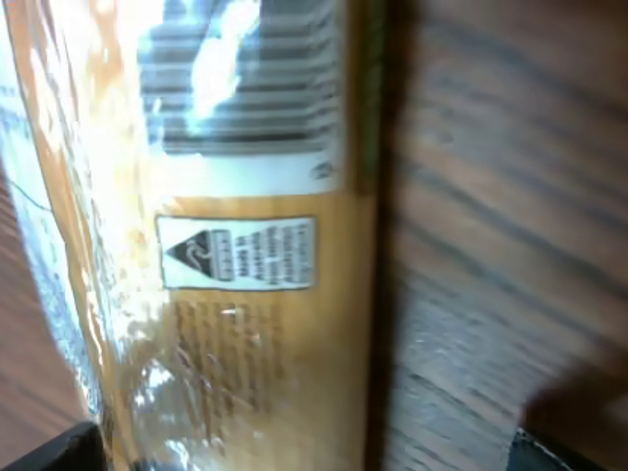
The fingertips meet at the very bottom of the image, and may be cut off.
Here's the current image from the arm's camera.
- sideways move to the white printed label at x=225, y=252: 11mm left
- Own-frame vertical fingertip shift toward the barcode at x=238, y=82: up
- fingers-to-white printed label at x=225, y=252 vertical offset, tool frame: 43mm up
